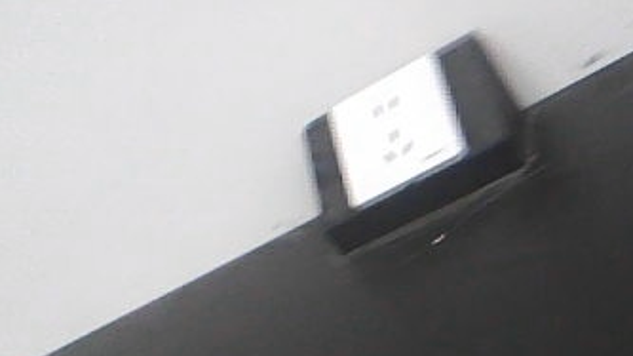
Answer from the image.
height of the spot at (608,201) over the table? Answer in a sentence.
It's 0.000 m up.

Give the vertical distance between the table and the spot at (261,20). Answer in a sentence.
Its height is 0.143 m.

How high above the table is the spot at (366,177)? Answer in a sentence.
It's 0.036 m up.

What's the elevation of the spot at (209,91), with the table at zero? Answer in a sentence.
Its height is 0.121 m.

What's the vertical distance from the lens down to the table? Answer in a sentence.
The camera is at 0.241 m.

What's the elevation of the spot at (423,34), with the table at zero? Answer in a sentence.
Its height is 0.082 m.

